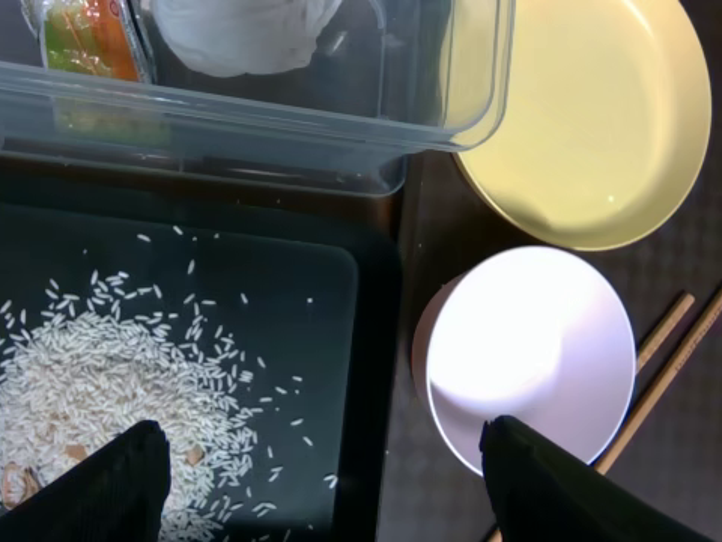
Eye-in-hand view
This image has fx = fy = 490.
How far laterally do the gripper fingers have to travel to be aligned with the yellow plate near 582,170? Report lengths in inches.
right: 6.4
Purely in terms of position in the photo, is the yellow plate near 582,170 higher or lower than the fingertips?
higher
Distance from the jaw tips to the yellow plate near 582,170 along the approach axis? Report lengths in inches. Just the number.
9.0
